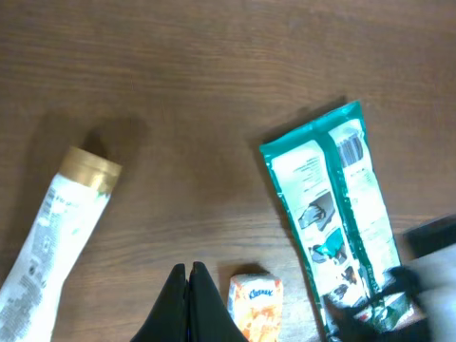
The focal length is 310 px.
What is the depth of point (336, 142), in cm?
34.7
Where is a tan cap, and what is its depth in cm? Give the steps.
Position in the image: (86, 169)
Edge pixels: (64, 159), (116, 181)
Apparent span = √((116 − 64)² + (181 − 159)²) = 56 px
Real span ≈ 4.5 cm
Depth = focal length × real span ÷ apparent span = 310 × 4.5 ÷ 56 = 24.9 cm
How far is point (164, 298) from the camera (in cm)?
7.3
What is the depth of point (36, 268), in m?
0.252
